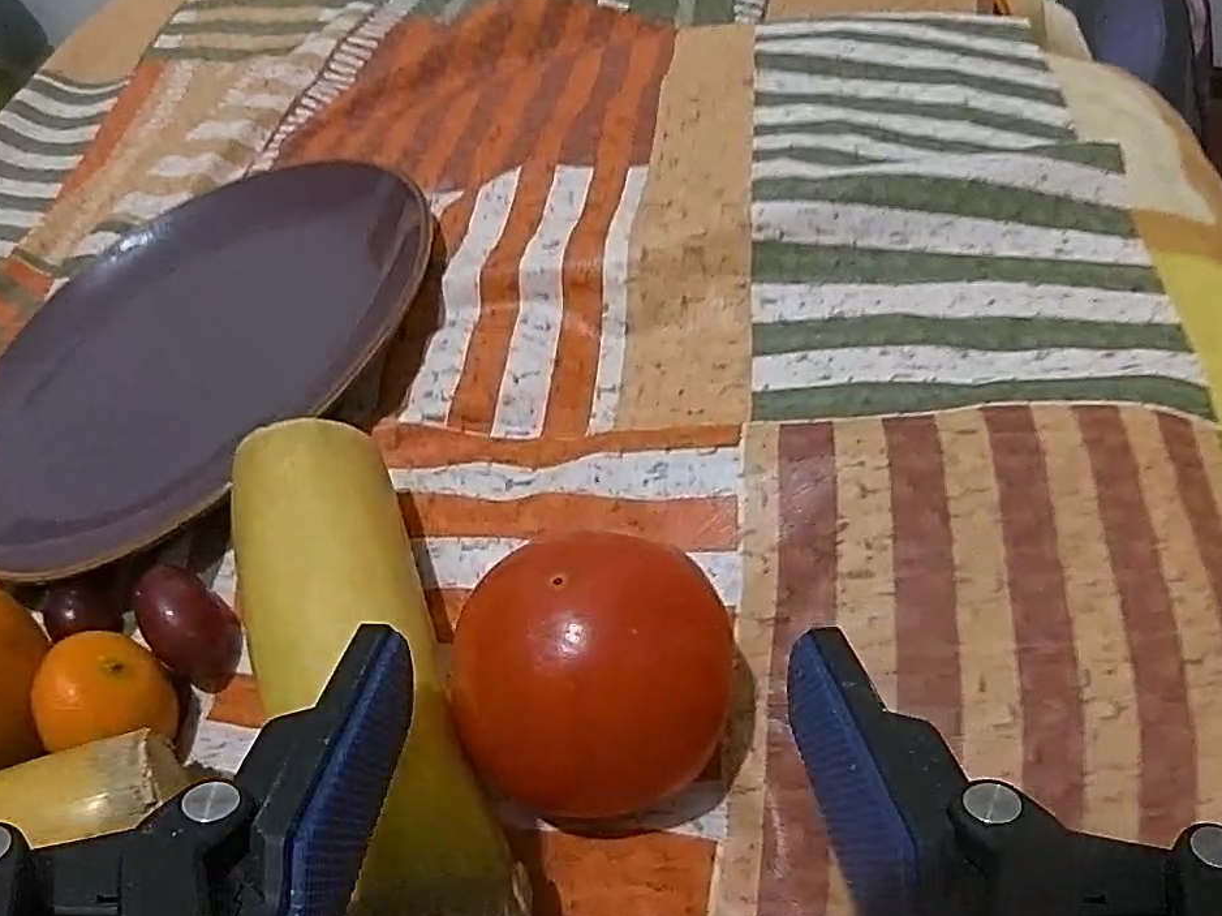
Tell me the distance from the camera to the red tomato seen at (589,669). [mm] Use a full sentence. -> The camera is separated from the red tomato seen at (589,669) by 115 mm.
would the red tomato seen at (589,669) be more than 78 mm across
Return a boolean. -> False
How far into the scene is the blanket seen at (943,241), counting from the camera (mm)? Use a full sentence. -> The camera's distance to the blanket seen at (943,241) comes out to 209 mm.
